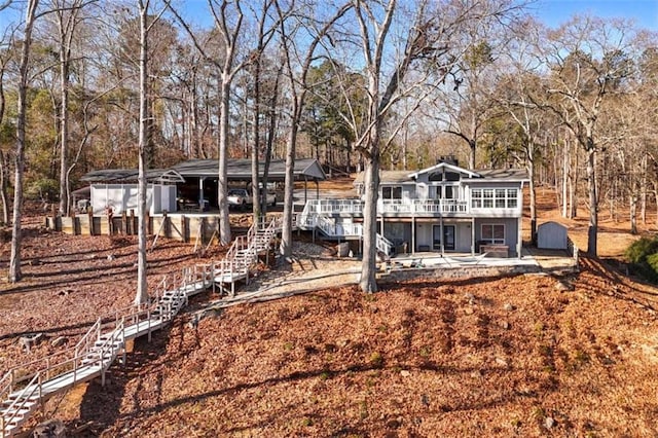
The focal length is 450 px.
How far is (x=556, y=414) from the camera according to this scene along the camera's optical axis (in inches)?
409

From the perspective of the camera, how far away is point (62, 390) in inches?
396

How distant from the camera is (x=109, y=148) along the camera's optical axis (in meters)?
37.8

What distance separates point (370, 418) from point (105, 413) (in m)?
5.99

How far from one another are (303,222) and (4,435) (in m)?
14.8

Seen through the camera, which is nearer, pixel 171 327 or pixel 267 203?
pixel 171 327

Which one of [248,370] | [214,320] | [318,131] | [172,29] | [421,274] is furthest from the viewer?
[318,131]

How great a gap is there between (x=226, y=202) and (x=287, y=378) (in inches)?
438

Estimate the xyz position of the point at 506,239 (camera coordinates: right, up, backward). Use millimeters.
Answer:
(8694, -983, -21828)

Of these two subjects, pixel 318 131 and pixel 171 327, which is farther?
pixel 318 131

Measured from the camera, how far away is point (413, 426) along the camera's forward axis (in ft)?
32.8

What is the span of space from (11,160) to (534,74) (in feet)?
119

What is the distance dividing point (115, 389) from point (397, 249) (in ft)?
47.1

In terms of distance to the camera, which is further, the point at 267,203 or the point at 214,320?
the point at 267,203

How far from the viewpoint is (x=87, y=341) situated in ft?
38.1

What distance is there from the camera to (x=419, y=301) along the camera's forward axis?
1518 centimetres

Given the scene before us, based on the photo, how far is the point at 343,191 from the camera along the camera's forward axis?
46031mm

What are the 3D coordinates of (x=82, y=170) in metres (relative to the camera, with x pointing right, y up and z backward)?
(-20.32, 4.03, -36.75)

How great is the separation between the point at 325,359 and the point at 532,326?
6.77 m

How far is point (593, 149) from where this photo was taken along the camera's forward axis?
22.6m

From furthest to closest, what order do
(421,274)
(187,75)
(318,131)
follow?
(318,131) → (187,75) → (421,274)

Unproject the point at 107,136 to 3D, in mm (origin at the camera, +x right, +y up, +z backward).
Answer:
(-18628, 6959, -37438)

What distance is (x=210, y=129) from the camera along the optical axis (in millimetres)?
47094
